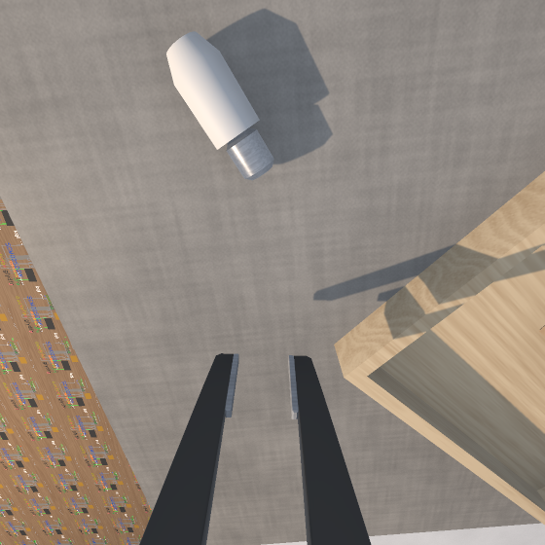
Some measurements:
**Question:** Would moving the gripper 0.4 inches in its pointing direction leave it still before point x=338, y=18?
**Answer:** yes

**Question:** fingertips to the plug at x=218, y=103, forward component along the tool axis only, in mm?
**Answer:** 8 millimetres

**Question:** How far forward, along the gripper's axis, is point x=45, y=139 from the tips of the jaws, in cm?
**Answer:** 2 centimetres

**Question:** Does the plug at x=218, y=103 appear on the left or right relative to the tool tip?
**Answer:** left

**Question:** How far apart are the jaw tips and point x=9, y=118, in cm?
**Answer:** 12 centimetres

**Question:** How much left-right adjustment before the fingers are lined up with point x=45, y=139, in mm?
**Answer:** left 75 millimetres

